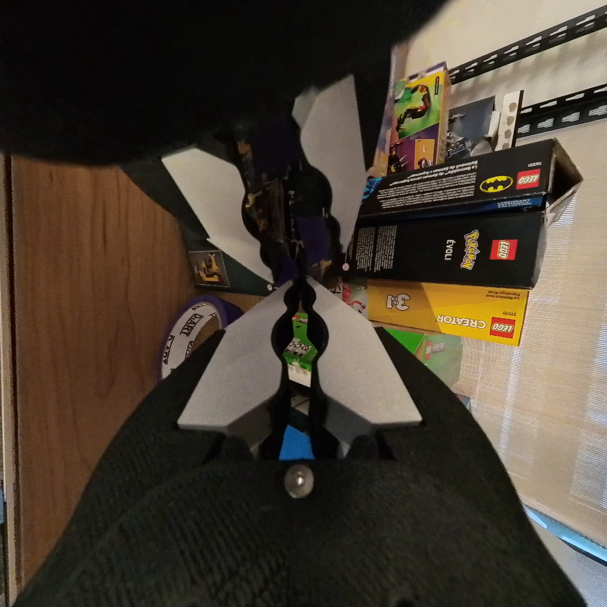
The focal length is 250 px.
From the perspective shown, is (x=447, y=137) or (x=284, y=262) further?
(x=447, y=137)

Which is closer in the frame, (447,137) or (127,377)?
(127,377)

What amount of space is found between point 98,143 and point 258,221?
132mm

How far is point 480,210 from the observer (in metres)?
0.266

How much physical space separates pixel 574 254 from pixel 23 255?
2.306 ft

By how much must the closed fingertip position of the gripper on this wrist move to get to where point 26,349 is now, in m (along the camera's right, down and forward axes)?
(-0.188, 0.045, 0.022)

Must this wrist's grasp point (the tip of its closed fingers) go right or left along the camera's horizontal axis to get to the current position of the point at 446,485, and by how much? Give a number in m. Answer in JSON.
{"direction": "right", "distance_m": 0.031}

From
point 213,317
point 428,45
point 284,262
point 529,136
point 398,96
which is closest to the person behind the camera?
point 284,262

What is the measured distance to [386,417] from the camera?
0.066 metres

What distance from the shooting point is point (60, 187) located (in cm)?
17.8

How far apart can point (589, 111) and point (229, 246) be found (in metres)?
0.627

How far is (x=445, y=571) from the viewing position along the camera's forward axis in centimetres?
4.0

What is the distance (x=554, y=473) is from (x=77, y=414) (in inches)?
28.80

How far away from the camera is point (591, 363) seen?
434 mm

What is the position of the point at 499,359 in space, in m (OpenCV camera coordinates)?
(0.401, 0.115, 0.519)

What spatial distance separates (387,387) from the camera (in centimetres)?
7.4

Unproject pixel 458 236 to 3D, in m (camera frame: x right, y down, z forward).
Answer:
(0.173, -0.074, 0.284)

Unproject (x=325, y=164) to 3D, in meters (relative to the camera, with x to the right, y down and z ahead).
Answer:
(0.010, -0.062, 0.112)

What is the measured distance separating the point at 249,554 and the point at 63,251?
0.230 m

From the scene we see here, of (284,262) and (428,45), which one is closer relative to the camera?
(284,262)

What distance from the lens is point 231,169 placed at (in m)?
0.102

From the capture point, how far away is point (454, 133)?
39.9 centimetres

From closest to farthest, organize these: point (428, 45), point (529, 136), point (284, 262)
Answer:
point (284, 262)
point (529, 136)
point (428, 45)

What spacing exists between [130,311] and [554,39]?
0.739 meters

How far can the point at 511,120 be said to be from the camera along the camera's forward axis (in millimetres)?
360

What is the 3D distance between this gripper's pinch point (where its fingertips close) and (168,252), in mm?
154

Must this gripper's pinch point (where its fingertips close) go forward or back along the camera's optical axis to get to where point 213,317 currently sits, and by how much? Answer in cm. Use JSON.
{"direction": "forward", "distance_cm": 12.9}
